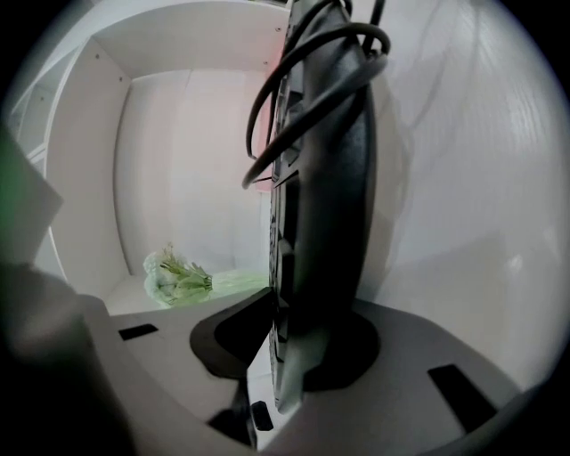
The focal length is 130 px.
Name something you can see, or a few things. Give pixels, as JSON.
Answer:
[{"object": "black cord", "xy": [305, 47]}]

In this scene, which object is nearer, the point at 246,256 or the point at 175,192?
the point at 175,192

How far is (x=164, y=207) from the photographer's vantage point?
1.035ft

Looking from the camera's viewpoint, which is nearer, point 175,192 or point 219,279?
point 219,279

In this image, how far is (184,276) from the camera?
0.23 m

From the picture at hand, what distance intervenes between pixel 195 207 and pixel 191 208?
12 millimetres

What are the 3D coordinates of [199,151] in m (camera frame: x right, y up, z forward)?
(-0.237, 0.202, 0.310)

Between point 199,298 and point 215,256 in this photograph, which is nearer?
point 199,298

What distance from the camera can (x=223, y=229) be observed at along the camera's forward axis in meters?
0.39

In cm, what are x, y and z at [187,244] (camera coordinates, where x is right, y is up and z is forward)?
(-30.8, -6.1, 36.6)

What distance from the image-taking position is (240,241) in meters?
0.41

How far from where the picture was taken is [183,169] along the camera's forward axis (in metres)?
0.31

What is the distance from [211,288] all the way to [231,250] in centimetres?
16.6

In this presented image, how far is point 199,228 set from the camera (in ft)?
1.20

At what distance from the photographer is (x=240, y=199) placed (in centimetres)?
37.8

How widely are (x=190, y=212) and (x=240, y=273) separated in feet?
0.80

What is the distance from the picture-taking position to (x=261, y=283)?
273 mm

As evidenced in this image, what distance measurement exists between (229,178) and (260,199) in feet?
0.35
